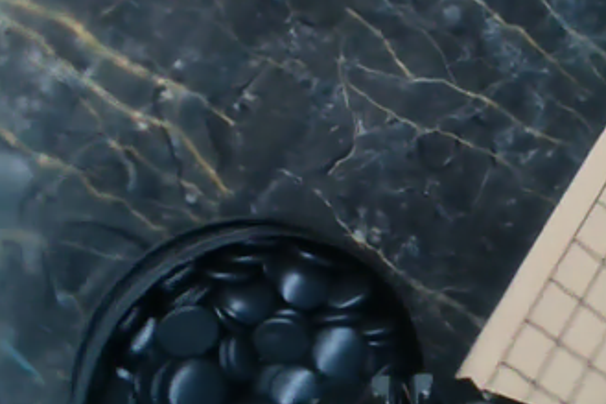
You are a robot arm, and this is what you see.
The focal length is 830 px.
If the image were rotated by two quarter turns, would the black stone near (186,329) sit on the right or left?
Answer:
right
If you ran np.flipud on the photo, which side would the black stone appear on, right or left?
Answer:
left
